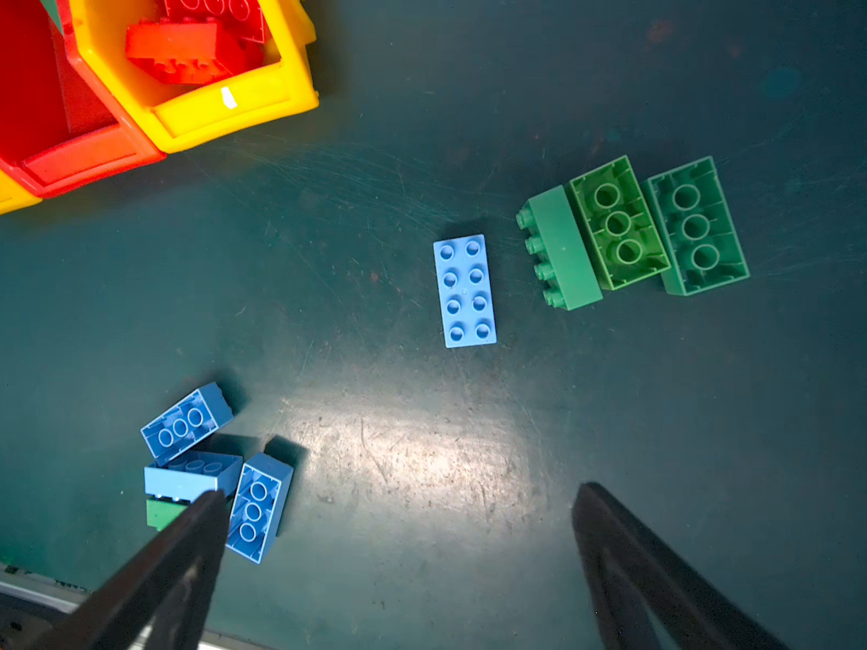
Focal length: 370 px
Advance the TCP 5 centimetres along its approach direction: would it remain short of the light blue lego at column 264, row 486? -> yes
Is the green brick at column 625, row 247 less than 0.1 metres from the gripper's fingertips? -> no
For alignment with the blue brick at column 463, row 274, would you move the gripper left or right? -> right
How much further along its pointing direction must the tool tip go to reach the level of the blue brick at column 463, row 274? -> 5.9 inches
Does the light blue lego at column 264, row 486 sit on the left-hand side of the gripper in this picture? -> yes
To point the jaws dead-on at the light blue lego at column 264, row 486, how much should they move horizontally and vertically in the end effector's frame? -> left by 3.3 inches and down by 5.5 inches
